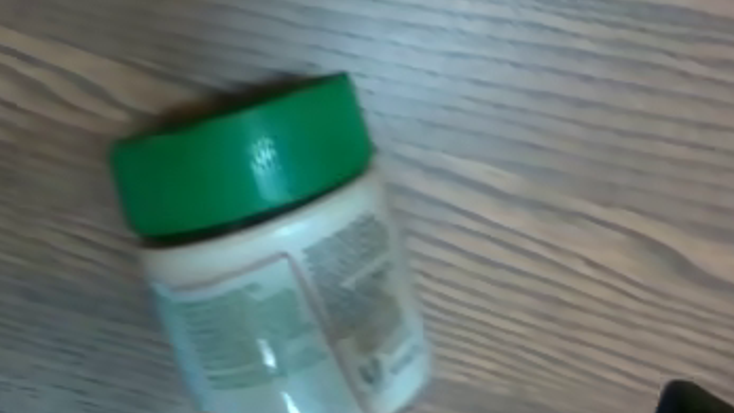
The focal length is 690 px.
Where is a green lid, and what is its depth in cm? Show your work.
Location: (225, 168)
Endpoints: (120, 199), (365, 123)
Span in pixels = √((365 - 120)² + (199 - 123)²) = 257 px
Real span ≈ 6.3 cm
Depth = focal length × real span / span in pixels = 690 × 6.3 / 257 = 16.9 cm
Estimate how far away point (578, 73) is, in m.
0.22
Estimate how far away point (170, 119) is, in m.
0.21
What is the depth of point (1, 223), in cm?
21.2
